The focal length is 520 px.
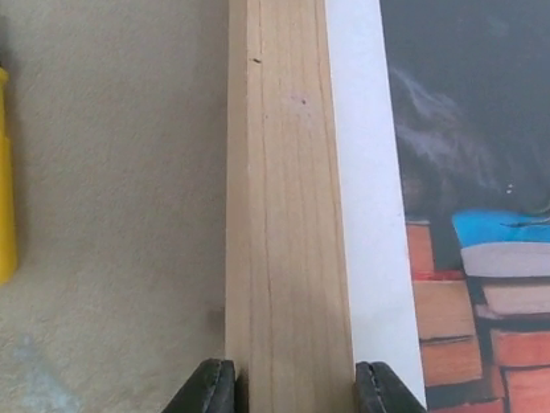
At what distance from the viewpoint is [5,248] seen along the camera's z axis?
0.185 m

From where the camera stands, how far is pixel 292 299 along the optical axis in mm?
86

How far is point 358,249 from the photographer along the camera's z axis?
209 mm

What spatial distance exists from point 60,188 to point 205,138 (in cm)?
6.1

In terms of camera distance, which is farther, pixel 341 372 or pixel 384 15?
pixel 384 15

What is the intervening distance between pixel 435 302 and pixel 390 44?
0.382 ft

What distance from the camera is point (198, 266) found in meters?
0.211

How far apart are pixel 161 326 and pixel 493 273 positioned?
0.471 ft

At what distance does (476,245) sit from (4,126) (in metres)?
0.199

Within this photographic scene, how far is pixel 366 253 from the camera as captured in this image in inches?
8.27

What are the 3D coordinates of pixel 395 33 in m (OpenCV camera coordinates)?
(0.056, -0.079, 0.235)

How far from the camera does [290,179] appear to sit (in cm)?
9.5

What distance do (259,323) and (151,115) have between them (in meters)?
0.154

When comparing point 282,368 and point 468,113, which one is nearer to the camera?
point 282,368

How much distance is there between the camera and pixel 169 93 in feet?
0.727

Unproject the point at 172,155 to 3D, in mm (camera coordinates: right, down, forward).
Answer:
(-43, -21, 217)

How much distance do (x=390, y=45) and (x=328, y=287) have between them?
0.571 feet

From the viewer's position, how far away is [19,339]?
19.3 centimetres

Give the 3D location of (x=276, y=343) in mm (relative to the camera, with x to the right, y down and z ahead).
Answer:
(0, 22, 83)

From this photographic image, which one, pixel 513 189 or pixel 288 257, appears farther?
pixel 513 189

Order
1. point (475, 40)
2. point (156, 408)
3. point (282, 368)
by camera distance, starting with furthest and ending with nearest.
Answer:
point (475, 40)
point (156, 408)
point (282, 368)

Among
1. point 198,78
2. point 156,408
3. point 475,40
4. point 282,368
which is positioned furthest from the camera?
point 475,40

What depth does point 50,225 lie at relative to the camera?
7.95 inches
